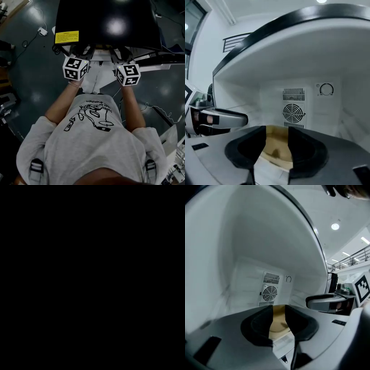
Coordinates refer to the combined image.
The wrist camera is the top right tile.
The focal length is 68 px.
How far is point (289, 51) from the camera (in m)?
0.068
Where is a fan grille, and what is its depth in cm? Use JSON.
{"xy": [294, 112], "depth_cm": 25.3}
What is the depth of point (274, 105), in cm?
31.4
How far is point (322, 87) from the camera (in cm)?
20.3
